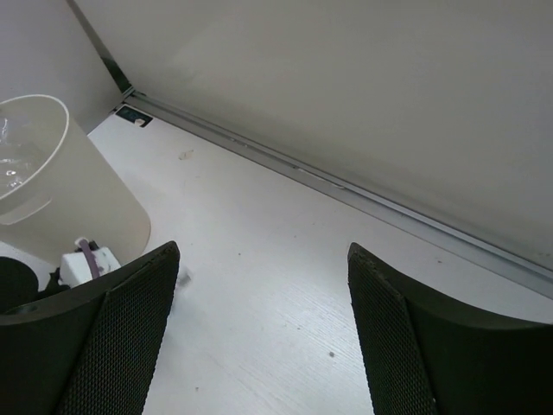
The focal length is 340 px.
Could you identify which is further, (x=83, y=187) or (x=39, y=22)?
(x=39, y=22)

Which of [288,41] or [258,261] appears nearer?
[288,41]

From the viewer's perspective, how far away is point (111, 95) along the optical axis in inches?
33.96

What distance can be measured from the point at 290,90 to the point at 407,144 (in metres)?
0.186

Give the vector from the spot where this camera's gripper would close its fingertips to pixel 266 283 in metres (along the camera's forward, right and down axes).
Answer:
(0.370, -0.009, 0.091)

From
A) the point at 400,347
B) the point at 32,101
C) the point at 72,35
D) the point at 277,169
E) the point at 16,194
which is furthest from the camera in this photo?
the point at 72,35

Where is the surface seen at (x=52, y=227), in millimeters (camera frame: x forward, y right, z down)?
(420, -281, 19)

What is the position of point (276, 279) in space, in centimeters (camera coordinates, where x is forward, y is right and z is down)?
(52.0, 0.0, 10.3)

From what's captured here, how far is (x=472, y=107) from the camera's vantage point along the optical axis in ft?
1.139

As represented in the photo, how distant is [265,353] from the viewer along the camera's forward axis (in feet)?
1.528

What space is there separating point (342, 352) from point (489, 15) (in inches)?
15.71

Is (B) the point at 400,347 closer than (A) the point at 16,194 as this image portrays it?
Yes

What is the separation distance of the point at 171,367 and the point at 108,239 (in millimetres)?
208

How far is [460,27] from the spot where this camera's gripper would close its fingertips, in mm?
285

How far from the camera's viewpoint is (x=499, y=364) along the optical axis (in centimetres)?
5.1

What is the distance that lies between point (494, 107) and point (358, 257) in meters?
0.301

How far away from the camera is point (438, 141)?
41.0 cm

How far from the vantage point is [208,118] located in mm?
737

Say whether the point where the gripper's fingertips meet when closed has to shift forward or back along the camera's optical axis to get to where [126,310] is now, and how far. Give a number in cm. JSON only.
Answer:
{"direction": "back", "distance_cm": 5.1}

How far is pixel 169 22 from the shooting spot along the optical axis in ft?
1.789

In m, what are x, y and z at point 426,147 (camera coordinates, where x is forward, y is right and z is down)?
(0.429, 0.191, -0.083)

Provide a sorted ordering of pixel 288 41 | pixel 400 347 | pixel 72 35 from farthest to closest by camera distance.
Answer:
pixel 72 35 > pixel 288 41 > pixel 400 347

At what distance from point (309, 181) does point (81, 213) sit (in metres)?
0.362

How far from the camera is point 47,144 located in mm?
509

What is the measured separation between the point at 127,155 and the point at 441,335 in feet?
2.510

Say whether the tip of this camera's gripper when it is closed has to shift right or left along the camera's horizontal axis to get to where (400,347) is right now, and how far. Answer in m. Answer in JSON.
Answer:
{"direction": "right", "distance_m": 0.037}

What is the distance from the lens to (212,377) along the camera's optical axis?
46.1 cm
